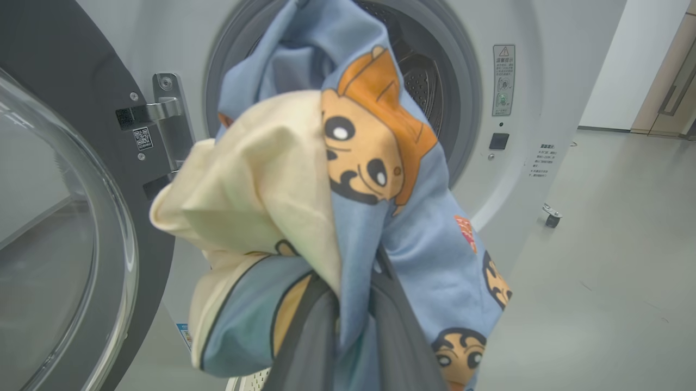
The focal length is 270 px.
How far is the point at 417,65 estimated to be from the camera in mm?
315

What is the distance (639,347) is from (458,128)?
2.836ft

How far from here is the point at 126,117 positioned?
244mm

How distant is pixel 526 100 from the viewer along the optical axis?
0.321 metres

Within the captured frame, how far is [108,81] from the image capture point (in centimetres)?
22.0

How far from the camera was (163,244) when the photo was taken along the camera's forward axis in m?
0.299

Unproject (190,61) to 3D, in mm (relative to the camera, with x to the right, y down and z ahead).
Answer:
(-172, -158, 280)

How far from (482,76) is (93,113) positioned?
39.3 centimetres

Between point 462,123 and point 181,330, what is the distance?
58.0 cm

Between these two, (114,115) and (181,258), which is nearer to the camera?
(114,115)

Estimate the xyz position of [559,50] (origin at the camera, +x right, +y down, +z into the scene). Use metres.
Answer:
(0.238, -0.177, 0.289)

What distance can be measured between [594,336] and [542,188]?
62.2 centimetres

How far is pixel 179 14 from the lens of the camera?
25.5cm

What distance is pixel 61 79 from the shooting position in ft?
0.612

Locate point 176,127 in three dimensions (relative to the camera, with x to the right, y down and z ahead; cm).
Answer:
(-20.3, -9.4, 30.8)

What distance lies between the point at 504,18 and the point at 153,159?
40.1cm

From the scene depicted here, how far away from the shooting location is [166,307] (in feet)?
1.457

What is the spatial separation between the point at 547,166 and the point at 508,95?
108 mm

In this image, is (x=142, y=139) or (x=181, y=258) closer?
(x=142, y=139)

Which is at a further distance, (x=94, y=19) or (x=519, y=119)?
(x=519, y=119)

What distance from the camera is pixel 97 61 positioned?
20.8 cm
